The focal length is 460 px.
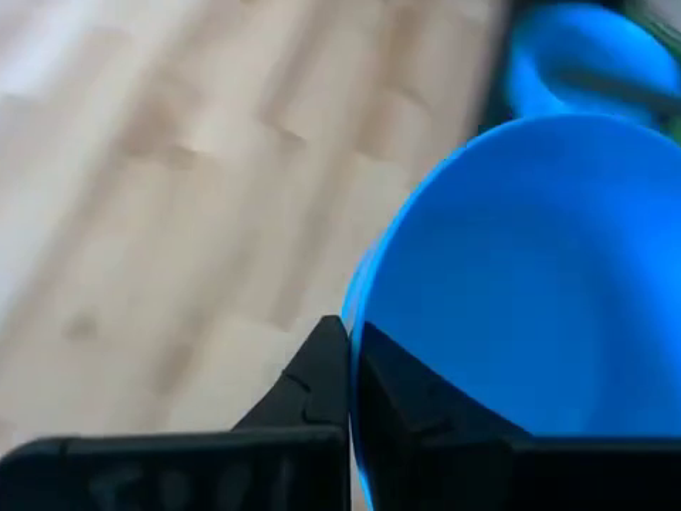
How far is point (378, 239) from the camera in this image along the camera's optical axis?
34.3 cm

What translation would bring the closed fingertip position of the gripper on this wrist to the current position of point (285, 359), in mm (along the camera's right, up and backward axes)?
(-39, -47, -186)

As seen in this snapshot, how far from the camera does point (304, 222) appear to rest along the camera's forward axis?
33.8cm

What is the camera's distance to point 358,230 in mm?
341

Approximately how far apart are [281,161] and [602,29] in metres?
0.291

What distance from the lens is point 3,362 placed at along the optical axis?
0.272 metres

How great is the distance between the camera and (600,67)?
415 millimetres

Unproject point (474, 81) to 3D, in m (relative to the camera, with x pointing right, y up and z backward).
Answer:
(0.119, 0.155, -0.417)

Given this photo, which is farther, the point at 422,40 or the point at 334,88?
the point at 422,40

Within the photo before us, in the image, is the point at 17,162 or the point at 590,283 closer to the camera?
the point at 590,283

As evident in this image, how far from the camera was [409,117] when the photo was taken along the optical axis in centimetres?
39.1

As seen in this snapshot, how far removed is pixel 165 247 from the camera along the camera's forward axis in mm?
317

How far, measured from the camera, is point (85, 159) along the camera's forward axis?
33.9 centimetres

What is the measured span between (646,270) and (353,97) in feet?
0.962

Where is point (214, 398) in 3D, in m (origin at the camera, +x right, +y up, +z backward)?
(-0.078, -0.089, -0.280)

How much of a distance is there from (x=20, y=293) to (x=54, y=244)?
0.039 metres

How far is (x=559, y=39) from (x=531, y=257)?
335 millimetres

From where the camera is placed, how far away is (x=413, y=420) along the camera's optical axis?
0.210 ft

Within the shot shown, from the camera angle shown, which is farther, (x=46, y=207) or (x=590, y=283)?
(x=46, y=207)

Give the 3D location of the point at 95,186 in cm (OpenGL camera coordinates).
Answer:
(-18.2, 5.1, -33.1)

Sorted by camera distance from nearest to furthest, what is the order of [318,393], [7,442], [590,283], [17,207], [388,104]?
1. [318,393]
2. [590,283]
3. [7,442]
4. [17,207]
5. [388,104]

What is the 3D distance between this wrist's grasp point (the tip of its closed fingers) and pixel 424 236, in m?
0.047

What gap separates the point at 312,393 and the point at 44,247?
1.027 ft

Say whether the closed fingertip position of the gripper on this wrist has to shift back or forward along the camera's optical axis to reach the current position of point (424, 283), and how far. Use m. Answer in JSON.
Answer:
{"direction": "forward", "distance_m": 0.034}

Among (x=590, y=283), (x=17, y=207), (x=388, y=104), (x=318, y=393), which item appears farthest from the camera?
(x=388, y=104)

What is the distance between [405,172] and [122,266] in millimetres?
222

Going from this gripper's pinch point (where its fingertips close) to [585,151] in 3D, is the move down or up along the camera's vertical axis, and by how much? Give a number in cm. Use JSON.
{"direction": "up", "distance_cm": 4.9}
